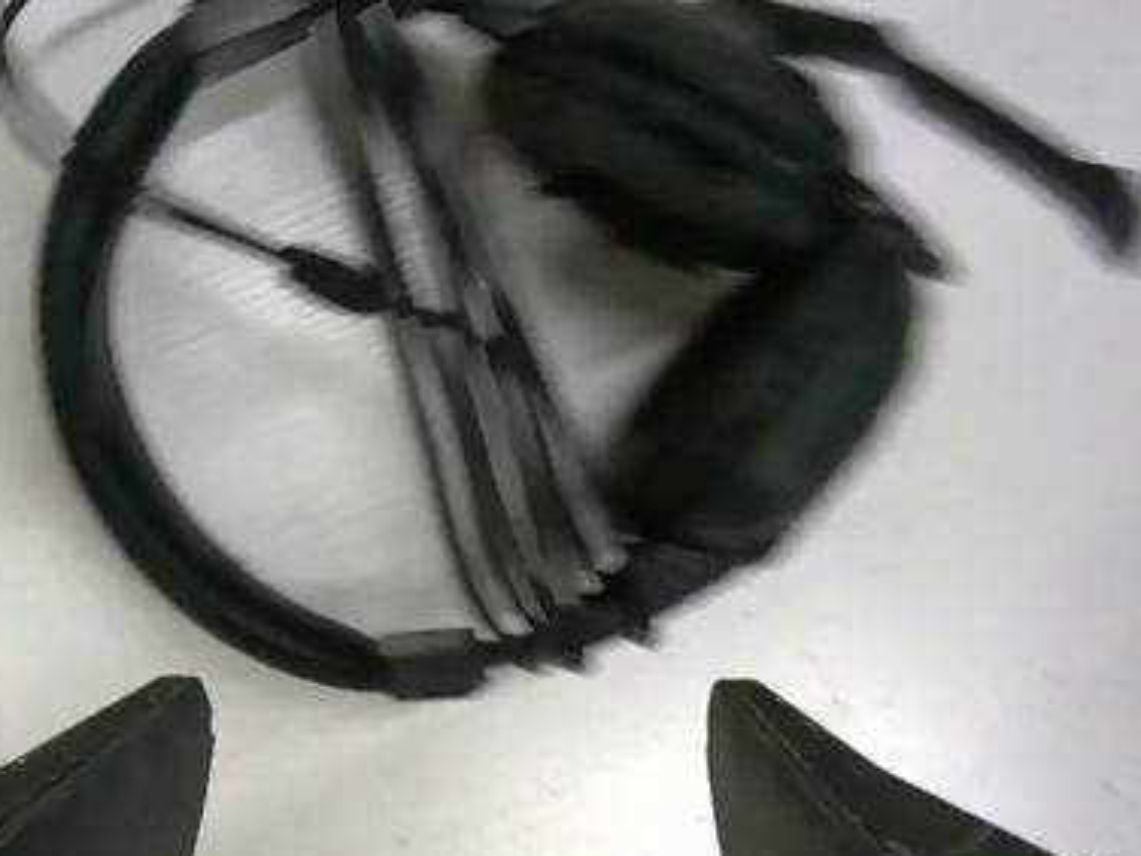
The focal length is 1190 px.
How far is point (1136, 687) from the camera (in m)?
0.37
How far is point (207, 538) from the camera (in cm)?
29.7
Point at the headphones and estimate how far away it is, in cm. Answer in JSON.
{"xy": [656, 110], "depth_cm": 24.6}
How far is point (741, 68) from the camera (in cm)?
25.0
